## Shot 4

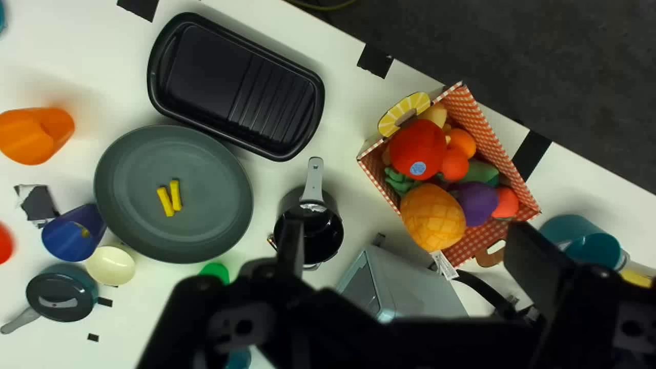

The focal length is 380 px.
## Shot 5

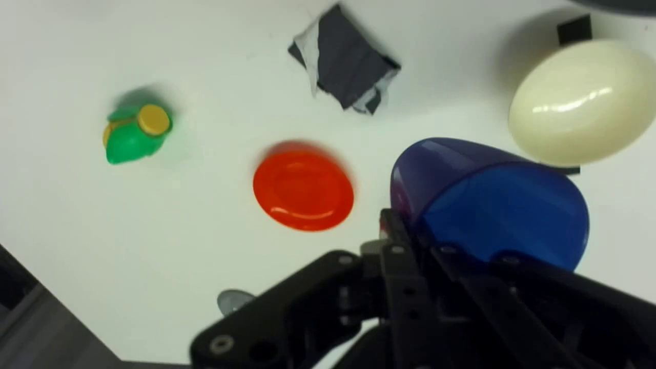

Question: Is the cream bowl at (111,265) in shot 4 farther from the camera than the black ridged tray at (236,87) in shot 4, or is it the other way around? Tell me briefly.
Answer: Looks like the cream bowl.

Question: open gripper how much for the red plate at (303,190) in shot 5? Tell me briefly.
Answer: About 9.6 cm, judging by the image.

